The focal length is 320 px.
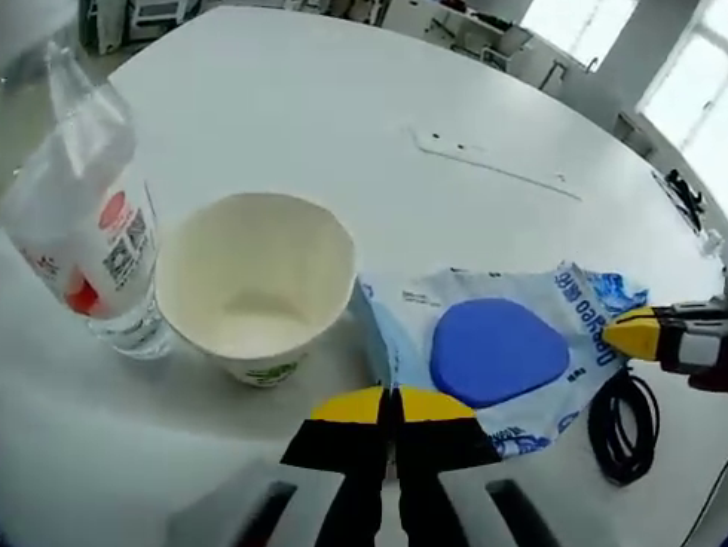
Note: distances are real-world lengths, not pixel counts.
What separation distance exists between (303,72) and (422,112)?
0.178 metres

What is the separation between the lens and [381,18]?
2113 mm

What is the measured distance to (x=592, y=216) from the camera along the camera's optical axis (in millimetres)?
374

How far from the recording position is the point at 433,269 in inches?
9.14

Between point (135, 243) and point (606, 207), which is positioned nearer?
point (135, 243)

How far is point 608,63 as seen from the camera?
173.9cm

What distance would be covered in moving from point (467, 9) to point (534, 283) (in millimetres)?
3480

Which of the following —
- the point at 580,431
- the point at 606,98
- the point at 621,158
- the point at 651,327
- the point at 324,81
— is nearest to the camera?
the point at 651,327

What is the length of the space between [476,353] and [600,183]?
558mm

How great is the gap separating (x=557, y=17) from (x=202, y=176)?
4.265 metres

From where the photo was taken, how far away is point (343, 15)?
1.881m

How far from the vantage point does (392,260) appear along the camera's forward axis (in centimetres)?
22.7

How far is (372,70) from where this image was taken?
43.0cm

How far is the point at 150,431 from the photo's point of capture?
0.122 m

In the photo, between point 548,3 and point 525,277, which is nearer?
point 525,277

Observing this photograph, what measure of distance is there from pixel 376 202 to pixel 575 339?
0.193 m

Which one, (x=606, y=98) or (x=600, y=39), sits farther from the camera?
(x=600, y=39)

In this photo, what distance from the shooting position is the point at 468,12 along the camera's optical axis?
2.248 meters

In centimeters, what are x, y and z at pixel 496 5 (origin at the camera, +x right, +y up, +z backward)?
(191.0, 399.4, -309.7)

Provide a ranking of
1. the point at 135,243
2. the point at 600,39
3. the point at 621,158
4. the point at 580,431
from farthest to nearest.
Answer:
1. the point at 600,39
2. the point at 621,158
3. the point at 580,431
4. the point at 135,243

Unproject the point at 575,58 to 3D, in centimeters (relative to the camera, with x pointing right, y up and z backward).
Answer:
(223.4, 227.6, -219.7)

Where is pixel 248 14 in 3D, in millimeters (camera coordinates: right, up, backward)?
(-291, 595, -514)

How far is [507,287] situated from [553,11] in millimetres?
4330
